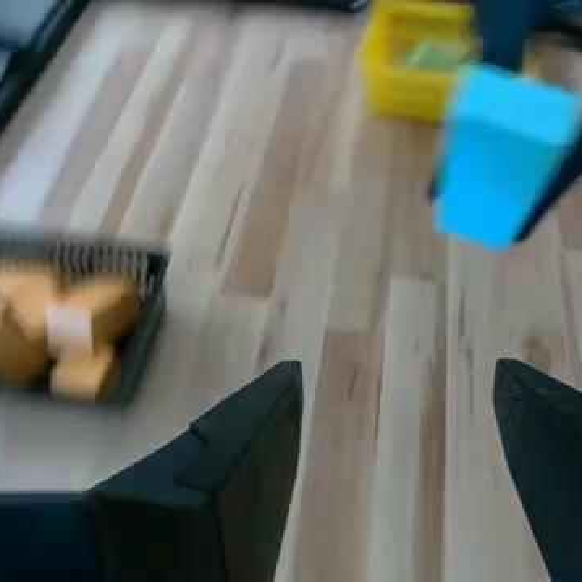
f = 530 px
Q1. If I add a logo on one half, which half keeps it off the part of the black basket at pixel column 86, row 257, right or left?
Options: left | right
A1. right

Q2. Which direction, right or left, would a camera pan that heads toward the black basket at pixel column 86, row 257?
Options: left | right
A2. left

